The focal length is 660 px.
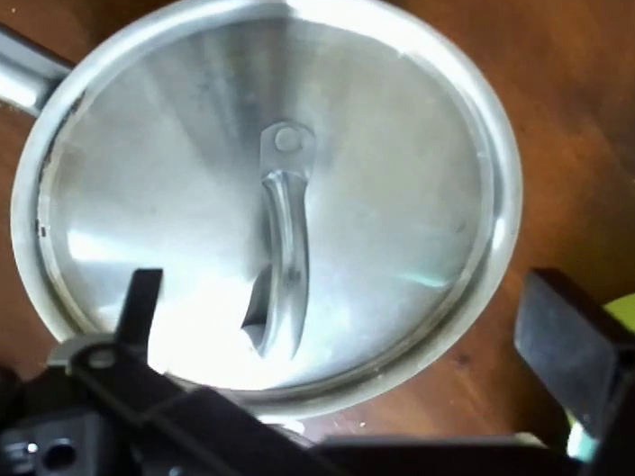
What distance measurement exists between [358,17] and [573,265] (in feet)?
0.801

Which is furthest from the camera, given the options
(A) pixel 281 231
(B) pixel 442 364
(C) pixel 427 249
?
(B) pixel 442 364

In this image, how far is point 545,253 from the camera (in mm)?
394

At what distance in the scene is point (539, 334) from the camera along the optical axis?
16.1 centimetres

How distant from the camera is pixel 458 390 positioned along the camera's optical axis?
441 mm

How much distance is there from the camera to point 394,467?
0.094m

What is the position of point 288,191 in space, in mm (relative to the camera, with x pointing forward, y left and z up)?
(224, 10, 16)

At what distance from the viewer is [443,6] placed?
310 mm

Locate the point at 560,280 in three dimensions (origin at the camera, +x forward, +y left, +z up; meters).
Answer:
(0.153, -0.052, -0.009)

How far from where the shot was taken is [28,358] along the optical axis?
0.373 m

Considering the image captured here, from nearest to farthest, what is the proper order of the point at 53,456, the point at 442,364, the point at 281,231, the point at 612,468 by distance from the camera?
the point at 612,468
the point at 53,456
the point at 281,231
the point at 442,364

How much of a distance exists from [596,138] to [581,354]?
246mm

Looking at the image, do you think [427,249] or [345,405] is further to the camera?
[345,405]

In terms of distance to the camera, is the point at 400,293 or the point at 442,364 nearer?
the point at 400,293

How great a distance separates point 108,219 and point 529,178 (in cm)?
22.7

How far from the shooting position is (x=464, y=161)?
0.829 ft

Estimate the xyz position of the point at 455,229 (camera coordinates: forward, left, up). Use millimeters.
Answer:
(269, -53, 4)

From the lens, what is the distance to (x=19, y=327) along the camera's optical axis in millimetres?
360

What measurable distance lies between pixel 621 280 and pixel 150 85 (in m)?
0.313

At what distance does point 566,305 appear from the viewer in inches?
5.84

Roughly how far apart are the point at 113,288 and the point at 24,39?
10.2 centimetres

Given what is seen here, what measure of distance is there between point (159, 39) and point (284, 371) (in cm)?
15.8

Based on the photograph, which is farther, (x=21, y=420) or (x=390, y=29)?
(x=390, y=29)
